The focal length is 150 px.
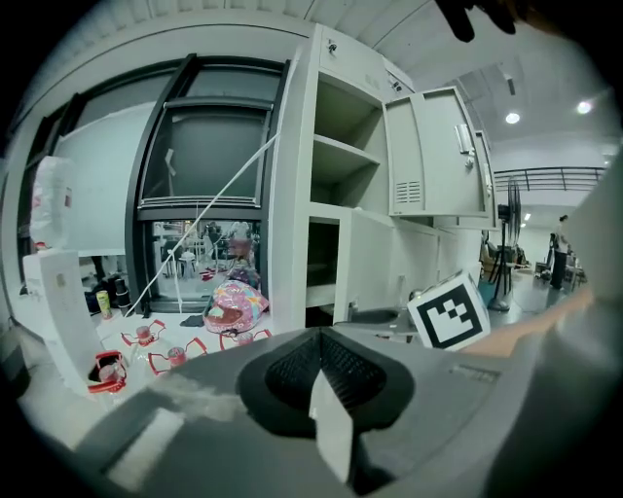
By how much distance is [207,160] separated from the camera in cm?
81.3

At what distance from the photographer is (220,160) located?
0.843m

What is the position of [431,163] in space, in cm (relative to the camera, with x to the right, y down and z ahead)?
(29.8, -23.7, 28.9)

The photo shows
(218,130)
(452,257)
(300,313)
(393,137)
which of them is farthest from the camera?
(218,130)

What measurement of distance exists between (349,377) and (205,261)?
1.319 meters

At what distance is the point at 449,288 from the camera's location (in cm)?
11.1

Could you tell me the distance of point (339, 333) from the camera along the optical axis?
0.098 metres

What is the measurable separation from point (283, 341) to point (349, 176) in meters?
0.642

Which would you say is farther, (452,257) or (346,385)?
(452,257)

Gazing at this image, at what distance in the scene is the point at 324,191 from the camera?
0.714 m

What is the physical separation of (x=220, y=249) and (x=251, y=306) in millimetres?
647

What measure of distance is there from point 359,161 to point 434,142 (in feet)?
0.770

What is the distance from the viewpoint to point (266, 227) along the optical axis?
891mm

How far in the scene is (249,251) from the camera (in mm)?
1119

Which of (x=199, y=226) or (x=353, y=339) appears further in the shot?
(x=199, y=226)

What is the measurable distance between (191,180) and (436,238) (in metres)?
1.506

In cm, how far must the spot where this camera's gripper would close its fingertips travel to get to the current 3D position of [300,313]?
21.0

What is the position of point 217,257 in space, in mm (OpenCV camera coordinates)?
(-805, 22, 1056)

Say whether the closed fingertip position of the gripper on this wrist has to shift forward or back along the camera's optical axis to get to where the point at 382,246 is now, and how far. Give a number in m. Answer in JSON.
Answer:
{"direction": "forward", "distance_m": 0.242}

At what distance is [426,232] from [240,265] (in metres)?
1.232

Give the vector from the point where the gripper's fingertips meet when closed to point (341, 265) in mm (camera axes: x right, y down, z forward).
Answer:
(35, -34, 153)

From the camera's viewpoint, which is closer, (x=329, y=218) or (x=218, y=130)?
(x=329, y=218)

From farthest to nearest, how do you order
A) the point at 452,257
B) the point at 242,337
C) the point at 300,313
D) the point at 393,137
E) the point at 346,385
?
1. the point at 452,257
2. the point at 242,337
3. the point at 393,137
4. the point at 300,313
5. the point at 346,385

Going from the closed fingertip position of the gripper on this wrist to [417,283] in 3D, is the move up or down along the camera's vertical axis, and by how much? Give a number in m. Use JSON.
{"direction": "down", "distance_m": 0.052}

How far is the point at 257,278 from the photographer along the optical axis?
114.2 cm

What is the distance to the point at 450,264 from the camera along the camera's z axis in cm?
58.8

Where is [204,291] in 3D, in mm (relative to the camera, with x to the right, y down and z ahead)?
(-926, 304, 1023)
